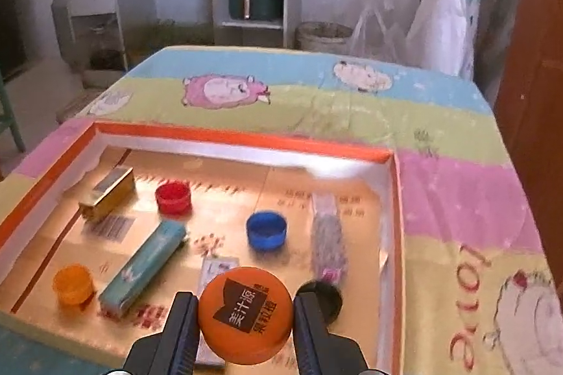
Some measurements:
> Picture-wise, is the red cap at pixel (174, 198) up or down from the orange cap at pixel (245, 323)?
Up
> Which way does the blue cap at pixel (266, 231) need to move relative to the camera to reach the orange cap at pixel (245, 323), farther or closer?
Closer
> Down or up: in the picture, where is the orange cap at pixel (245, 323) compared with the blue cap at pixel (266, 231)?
Down
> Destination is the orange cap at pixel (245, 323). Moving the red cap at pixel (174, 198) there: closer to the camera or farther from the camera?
Closer
